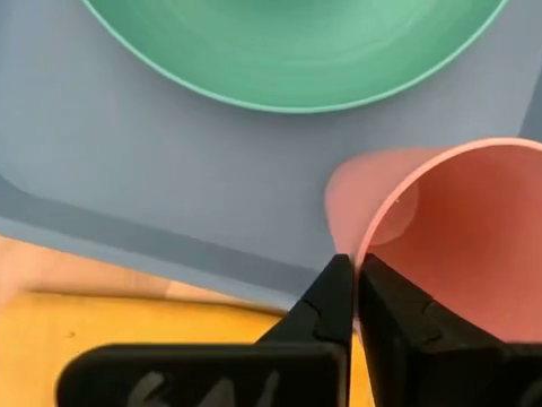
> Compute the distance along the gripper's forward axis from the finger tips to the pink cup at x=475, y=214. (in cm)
Approx. 5 centimetres
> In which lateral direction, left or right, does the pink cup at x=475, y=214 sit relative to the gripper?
Right
